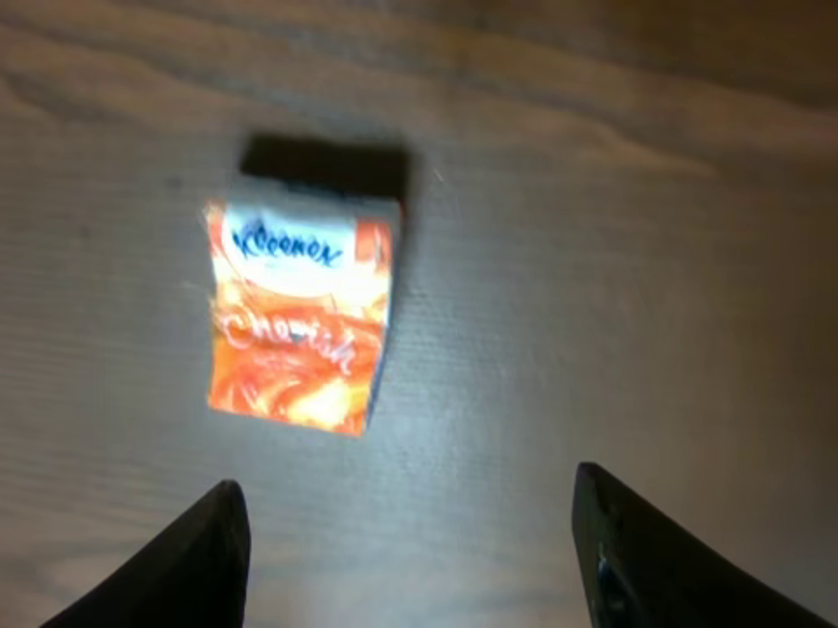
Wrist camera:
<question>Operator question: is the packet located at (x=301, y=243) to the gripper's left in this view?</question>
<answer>Yep.</answer>
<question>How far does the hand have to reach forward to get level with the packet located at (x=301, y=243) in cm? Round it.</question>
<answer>7</answer>
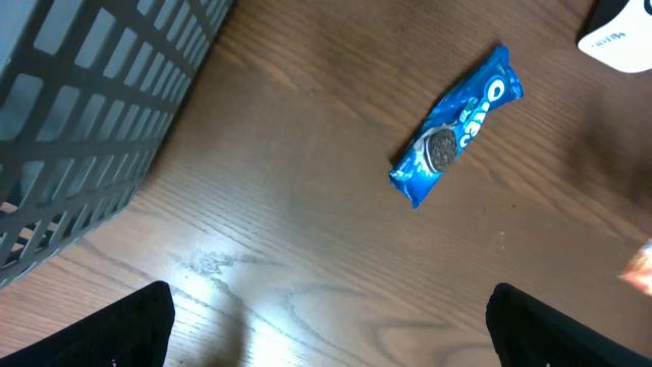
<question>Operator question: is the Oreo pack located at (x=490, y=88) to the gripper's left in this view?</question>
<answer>Nope.</answer>
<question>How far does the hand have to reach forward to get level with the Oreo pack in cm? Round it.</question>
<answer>28</answer>
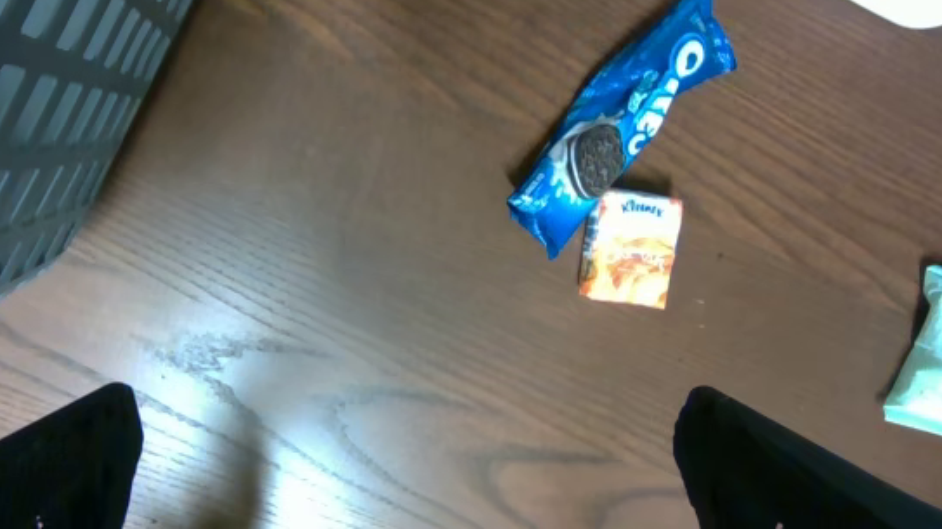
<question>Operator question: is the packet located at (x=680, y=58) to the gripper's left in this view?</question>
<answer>Nope.</answer>
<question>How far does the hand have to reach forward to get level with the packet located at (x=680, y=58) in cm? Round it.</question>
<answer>28</answer>
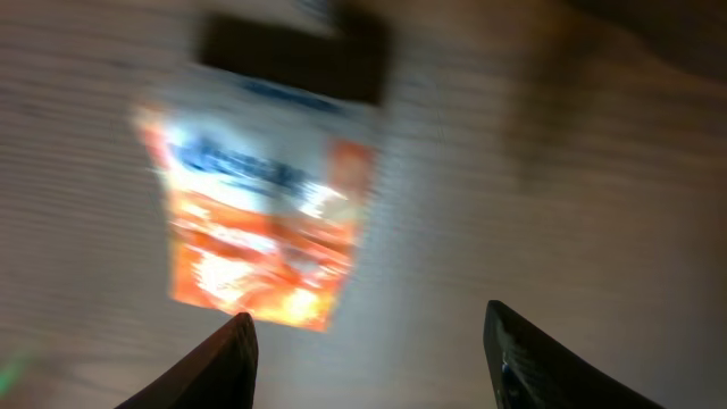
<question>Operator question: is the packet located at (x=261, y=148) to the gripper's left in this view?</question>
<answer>Yep.</answer>
